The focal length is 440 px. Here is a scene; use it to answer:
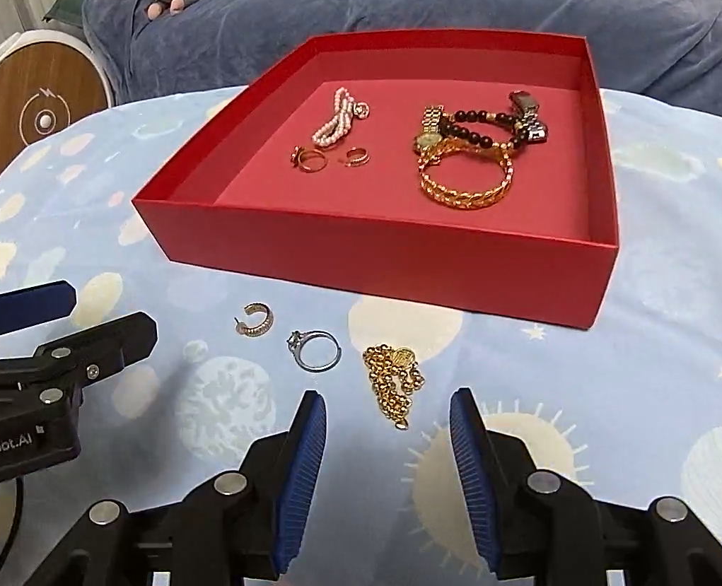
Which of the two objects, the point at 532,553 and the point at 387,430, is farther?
the point at 387,430

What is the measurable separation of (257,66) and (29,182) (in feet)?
2.094

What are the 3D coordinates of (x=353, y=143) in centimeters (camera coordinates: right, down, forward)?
(-0.6, -10.6, 29.7)

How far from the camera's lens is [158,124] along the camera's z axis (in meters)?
0.412

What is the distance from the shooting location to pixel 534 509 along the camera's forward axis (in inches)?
2.82

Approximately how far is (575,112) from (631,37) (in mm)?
504

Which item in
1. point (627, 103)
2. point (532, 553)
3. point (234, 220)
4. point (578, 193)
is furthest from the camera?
point (627, 103)

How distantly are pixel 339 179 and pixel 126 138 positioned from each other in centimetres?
29.8

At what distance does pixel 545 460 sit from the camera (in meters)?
0.141

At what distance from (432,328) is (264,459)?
0.113 metres

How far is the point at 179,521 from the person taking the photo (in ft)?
0.221

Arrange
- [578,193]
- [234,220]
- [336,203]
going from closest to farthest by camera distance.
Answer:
[234,220] → [578,193] → [336,203]

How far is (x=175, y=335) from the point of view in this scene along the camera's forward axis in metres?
0.214

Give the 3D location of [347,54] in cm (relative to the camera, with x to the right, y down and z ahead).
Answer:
(-1.4, -21.3, 34.9)

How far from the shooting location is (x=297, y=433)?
0.329 ft

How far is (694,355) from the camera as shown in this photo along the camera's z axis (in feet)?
0.487

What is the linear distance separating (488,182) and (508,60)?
0.472ft

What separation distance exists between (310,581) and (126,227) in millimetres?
272

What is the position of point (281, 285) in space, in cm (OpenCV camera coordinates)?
(-4.1, -0.4, 22.1)

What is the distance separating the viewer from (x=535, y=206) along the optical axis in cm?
22.1

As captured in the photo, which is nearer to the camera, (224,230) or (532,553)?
(532,553)

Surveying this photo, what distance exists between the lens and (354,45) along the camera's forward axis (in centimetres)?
34.0

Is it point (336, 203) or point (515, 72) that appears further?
point (515, 72)
